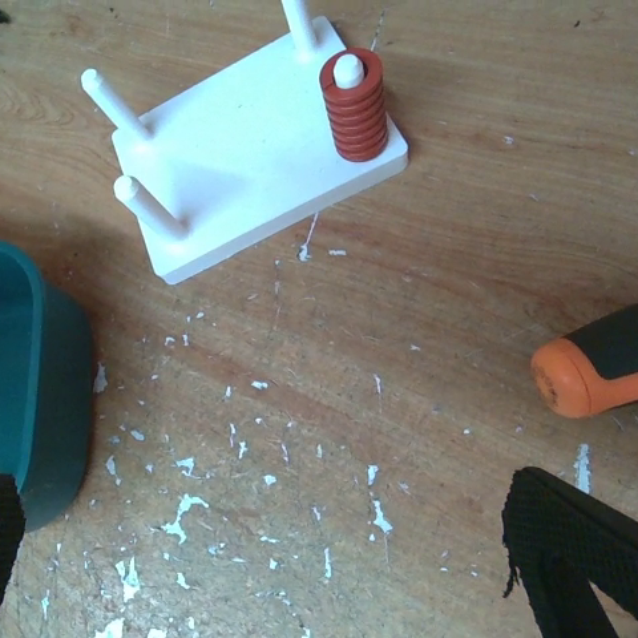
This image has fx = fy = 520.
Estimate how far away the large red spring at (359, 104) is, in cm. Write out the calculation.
Real size ≈ 2.9 cm
Edges: (325, 107), (385, 102)
Size in the image = √((385 - 325)² + (107 - 102)²) = 60 px
Distance from the camera = focal length · real size / size in the image = 520 · 2.9 / 60 = 25.1 cm
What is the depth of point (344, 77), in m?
0.24
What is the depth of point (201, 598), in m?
0.26
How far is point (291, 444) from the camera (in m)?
0.27
